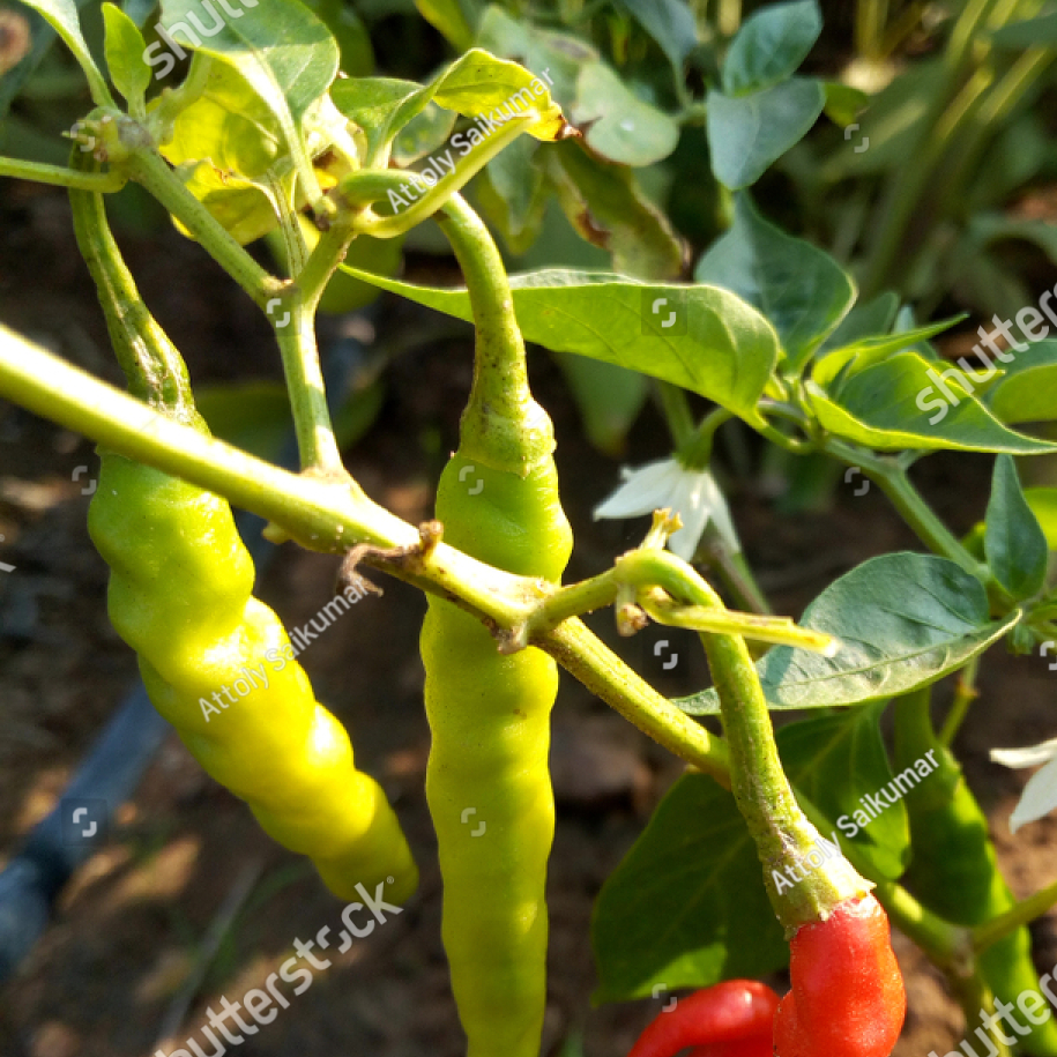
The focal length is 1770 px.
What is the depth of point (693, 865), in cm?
22.2
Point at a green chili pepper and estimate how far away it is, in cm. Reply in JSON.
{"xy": [494, 752], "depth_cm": 19.4}
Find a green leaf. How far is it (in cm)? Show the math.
Location: (638, 329)
Edge pixels: (372, 277), (775, 359)
Span in pixels = sqrt((775 - 372)^2 + (359 - 277)^2) = 411 px
Real span: about 4.3 cm
Distance from the camera = focal length * real span / span in pixels = 1770 * 4.3 / 411 = 18.5 cm
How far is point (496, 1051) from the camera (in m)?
0.22
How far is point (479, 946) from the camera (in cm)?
20.9
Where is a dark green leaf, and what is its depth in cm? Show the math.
Location: (880, 634)
Edge pixels: (689, 712), (984, 594)
Span in pixels = sqrt((984 - 689)^2 + (712 - 594)^2) = 318 px
Real span: about 3.4 cm
Distance from the camera = focal length * real span / span in pixels = 1770 * 3.4 / 318 = 18.9 cm
